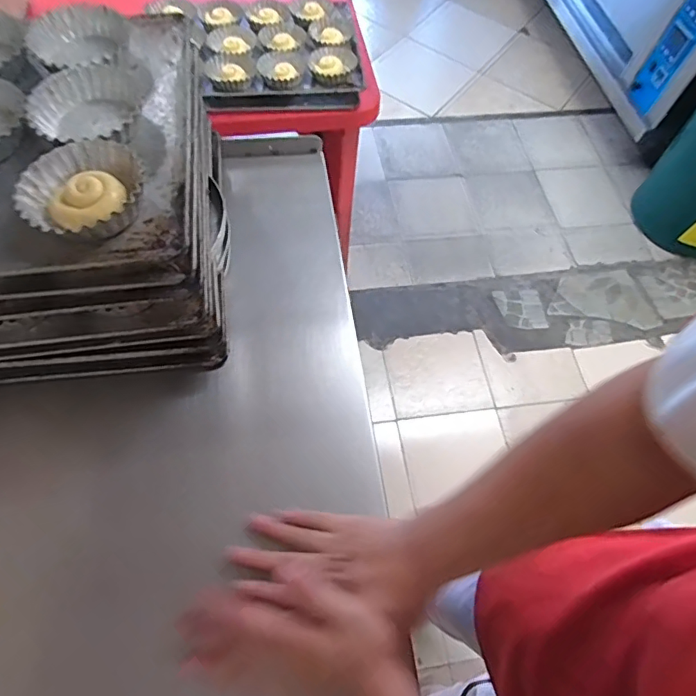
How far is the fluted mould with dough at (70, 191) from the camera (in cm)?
40.2
